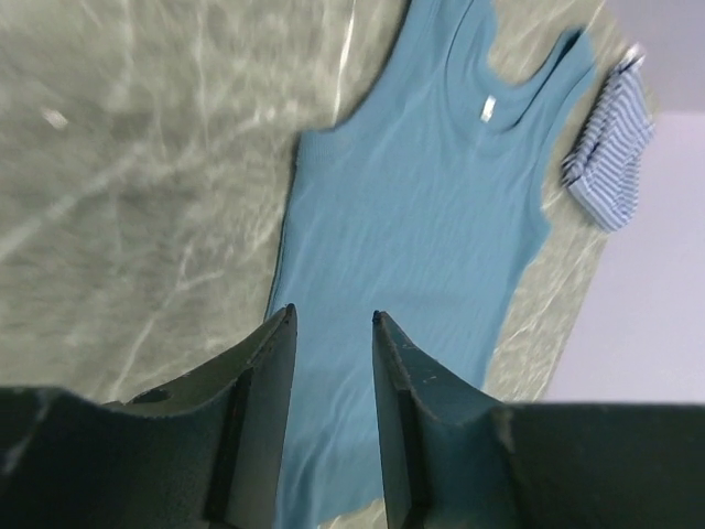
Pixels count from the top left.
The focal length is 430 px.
Question: Who's closer to the camera, point (x=326, y=500) or point (x=666, y=376)?
Answer: Point (x=326, y=500) is in front.

Question: Find which of point (x=191, y=319) and point (x=328, y=498) lies farther from the camera.
Answer: Point (x=328, y=498) lies farther out.

Question: Of the two, point (x=266, y=363) and point (x=320, y=382), which one is farther back?
Answer: Point (x=320, y=382), by depth.

Question: Tell me the distance from the viewpoint to point (x=80, y=272).
Answer: Close to 205 mm.

